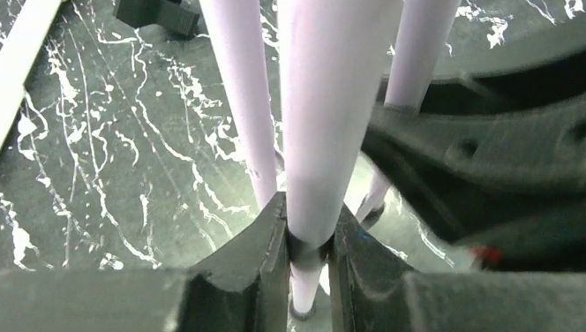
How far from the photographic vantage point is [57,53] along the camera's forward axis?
15.57 inches

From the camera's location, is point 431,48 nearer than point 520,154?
No

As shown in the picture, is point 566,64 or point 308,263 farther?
point 308,263

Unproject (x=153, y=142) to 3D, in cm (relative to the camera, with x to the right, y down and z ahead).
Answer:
(-12.7, -2.2, 35.6)

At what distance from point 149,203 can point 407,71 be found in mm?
275

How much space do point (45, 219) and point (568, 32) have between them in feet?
1.23

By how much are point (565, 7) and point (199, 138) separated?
431mm

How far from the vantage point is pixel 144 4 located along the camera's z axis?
1.159 ft

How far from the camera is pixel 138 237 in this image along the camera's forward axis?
32.3 cm

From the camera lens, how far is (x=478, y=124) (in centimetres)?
10.4

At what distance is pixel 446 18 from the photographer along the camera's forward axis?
0.320 ft

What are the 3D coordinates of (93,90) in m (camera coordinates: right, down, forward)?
(-0.193, -0.073, 0.378)

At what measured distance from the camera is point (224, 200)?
1.095ft

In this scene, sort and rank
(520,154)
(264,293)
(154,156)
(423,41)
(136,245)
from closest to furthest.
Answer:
(264,293) → (520,154) → (423,41) → (136,245) → (154,156)

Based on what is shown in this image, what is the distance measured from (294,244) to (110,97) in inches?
12.86

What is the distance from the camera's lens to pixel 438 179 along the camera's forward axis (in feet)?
0.43

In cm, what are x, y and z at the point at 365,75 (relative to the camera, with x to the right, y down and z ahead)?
(1.1, -1.3, 5.5)

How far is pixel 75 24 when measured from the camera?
40.9 cm

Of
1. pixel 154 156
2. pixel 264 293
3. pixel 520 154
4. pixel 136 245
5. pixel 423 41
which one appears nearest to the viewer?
pixel 264 293

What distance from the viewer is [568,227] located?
0.08 m

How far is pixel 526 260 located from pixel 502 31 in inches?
14.48

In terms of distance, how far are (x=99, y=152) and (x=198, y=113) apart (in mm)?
94
